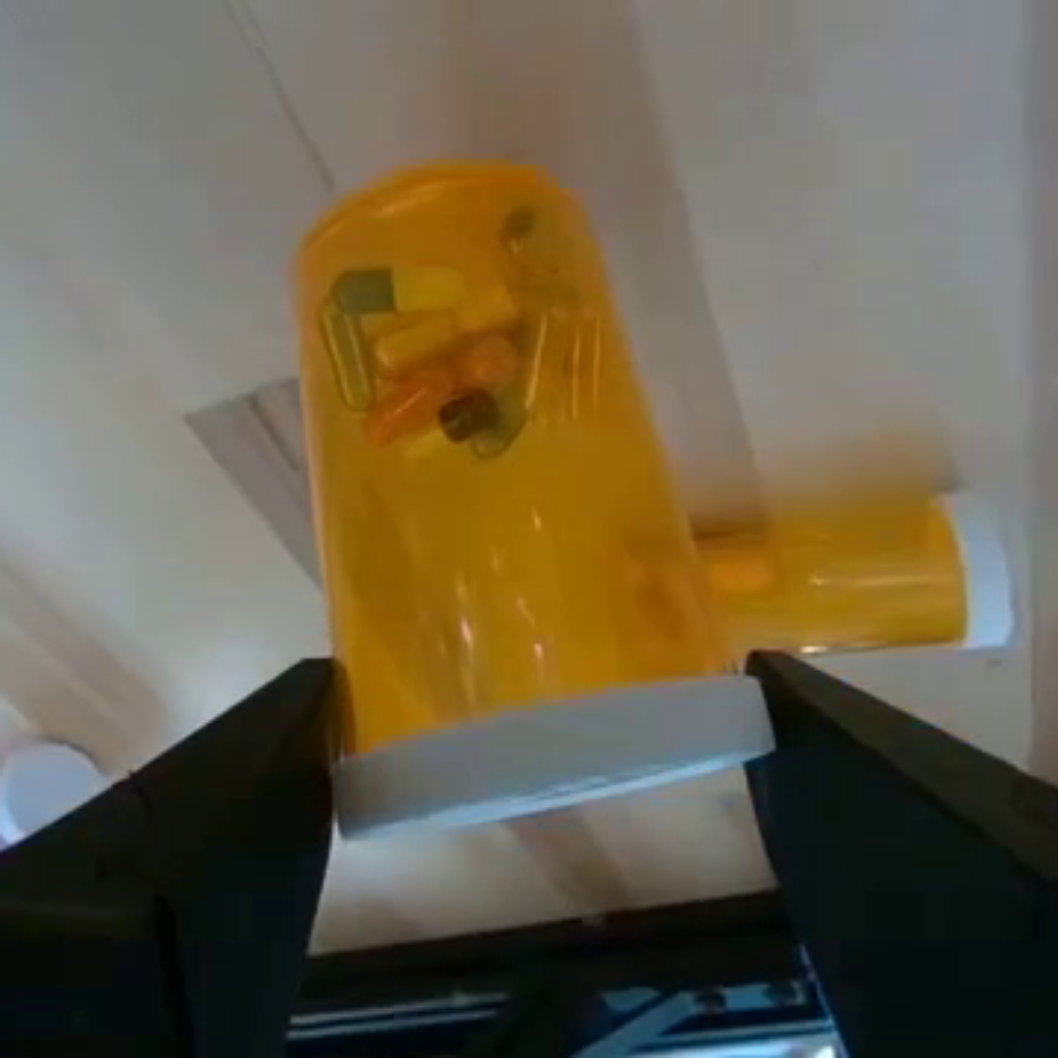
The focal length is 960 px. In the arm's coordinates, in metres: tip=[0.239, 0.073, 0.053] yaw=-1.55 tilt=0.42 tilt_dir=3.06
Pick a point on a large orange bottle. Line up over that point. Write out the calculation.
Large orange bottle: at (486, 486)
Where the gripper would land: (538, 379)
Offset right in the picture ≈ -0.007 m
Offset up in the picture ≈ 0.026 m, ignoring height (the point only appears below the landing spot because of the viewpoint)
Picture right, in the arm's axes = (cos(yaw), sin(yaw)) = (cos(-1.55), sin(-1.55)) = (0.021, -1.000)
Picture up, in the arm's axes = (-sin(yaw), cos(yaw)) = (1.000, 0.021)
Move = offset right × picture right + offset up × picture up = -0.007 × (0.021, -1.000) + 0.026 × (1.000, 0.021) = (0.026, 0.008) m
New position = tip + move = (0.239, 0.073) + (0.026, 0.008) = (0.265, 0.081) m
Length of the move = √(0.026² + 0.008²) = 0.027 m
Already lined up (within 0.02 m)? 0.027 ≥ 0.02, so no
